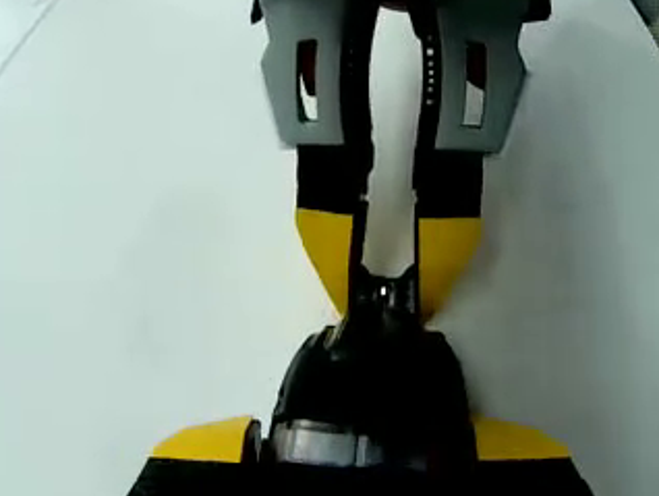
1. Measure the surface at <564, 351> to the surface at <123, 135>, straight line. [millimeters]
~273 millimetres
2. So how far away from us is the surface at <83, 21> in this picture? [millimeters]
~338 millimetres
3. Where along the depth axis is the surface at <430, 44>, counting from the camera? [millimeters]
~124 millimetres
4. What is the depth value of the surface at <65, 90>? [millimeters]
~288 millimetres
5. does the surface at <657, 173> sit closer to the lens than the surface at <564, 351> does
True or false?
False
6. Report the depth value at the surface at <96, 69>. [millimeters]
~292 millimetres
